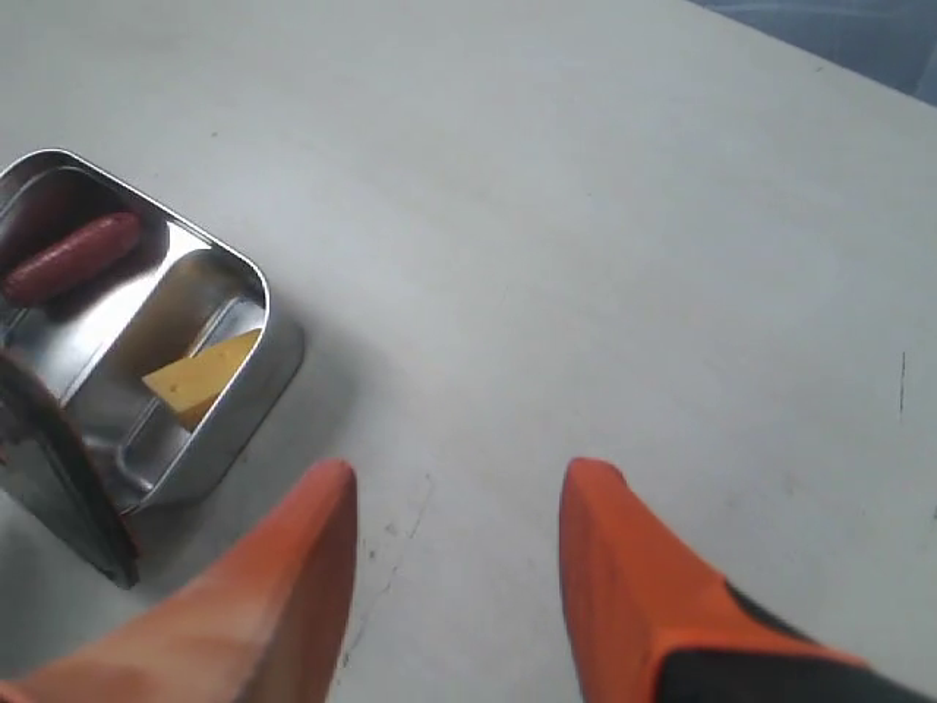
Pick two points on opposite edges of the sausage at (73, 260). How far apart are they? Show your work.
Actual size ≈ 2.9 cm
Edges: (61, 240), (86, 281)
Size in the image = √((86 − 61)² + (281 − 240)²) = 48 px
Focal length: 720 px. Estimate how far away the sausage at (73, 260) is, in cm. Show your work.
Depth = focal length × actual size / size in the image = 720 × 2.9 / 48 = 43.5 cm
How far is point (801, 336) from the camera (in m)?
0.36
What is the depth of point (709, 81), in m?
0.43
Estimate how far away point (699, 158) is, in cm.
41.1
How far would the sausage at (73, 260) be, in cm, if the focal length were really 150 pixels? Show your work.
Depth = focal length × actual size / size in the image = 150 × 2.9 / 48 = 9.1 cm
